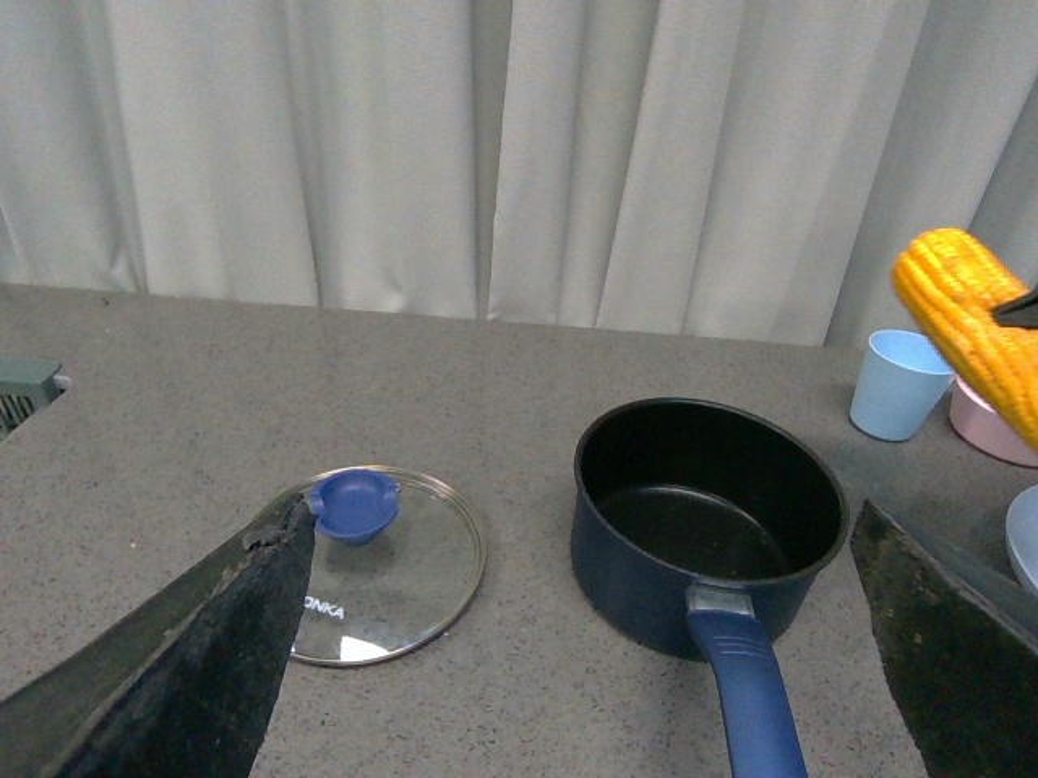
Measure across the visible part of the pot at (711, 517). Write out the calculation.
True span ≈ 13.3 cm
Edge pixels: (573, 563), (799, 603)
Span in pixels = √((799 - 573)² + (603 - 563)²) = 230 px
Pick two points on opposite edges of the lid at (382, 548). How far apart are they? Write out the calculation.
True span ≈ 12.0 cm
Edge pixels: (373, 466), (395, 654)
Span in pixels = √((395 - 373)² + (654 - 466)²) = 189 px
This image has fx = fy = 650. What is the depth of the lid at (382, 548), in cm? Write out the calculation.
Distance = focal length × true span / span in pixels = 650 × 12.0 / 189 = 41.3 cm
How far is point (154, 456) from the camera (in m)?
0.514
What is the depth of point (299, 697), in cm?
35.3
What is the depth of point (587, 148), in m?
0.638
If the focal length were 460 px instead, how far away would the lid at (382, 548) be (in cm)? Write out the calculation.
Distance = focal length × true span / span in pixels = 460 × 12.0 / 189 = 29.2 cm
